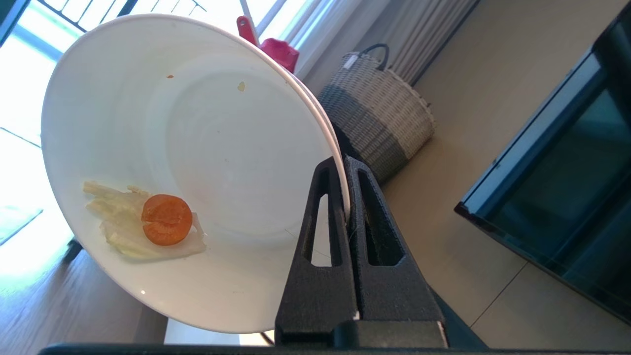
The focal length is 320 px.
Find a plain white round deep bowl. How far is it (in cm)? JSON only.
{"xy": [180, 119], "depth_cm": 17.9}
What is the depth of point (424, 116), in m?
1.04
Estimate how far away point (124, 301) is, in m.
1.02
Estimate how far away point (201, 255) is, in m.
0.20
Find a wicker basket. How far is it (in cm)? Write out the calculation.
Position in the image: (377, 111)
Edges: (341, 64), (408, 161)
Span in the image = sqrt((408 - 341)^2 + (161 - 64)^2) = 118 px
Actual span ≈ 40.0 cm
Depth = focal length * actual span / span in the image = 320 * 40.0 / 118 = 108.5 cm
